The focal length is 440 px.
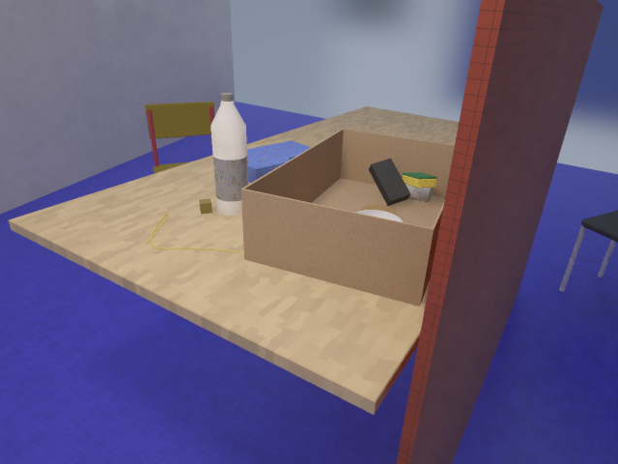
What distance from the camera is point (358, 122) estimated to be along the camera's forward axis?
222.8cm

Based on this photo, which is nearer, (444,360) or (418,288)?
(444,360)

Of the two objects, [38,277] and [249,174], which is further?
[38,277]

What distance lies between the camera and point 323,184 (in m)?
1.335

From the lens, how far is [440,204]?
1.301 metres

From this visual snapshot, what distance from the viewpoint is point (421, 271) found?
0.816 meters

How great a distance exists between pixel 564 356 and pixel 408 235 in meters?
1.734

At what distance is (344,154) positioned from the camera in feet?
4.701

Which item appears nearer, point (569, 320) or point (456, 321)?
point (456, 321)

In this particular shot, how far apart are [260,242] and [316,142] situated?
39.59 inches

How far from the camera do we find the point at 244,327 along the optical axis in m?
0.786

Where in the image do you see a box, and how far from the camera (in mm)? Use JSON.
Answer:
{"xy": [389, 182], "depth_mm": 1273}

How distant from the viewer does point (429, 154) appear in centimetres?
131.4

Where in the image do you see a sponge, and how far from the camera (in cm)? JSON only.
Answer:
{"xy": [419, 180], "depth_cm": 122.1}

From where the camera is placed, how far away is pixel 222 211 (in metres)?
1.199

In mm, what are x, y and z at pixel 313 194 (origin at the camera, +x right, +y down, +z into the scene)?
(13, -109, 1281)

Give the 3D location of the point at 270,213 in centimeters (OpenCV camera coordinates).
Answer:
(-7.8, -3.9, 90.9)

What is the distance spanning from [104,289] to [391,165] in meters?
1.861

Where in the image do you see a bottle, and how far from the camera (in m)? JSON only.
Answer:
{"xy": [229, 157], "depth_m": 1.124}

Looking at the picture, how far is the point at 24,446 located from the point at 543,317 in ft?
7.879
